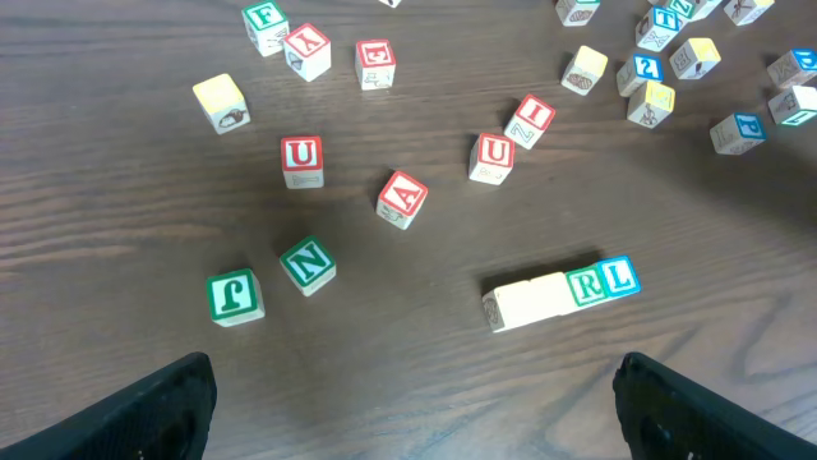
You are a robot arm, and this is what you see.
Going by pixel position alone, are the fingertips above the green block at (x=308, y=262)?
no

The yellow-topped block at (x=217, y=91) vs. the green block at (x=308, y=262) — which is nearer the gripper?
green block

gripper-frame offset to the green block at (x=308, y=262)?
left by 2.8 inches, down by 2.9 inches, forward by 7.0 inches

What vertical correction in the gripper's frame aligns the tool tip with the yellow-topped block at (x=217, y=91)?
up by 1.1 inches

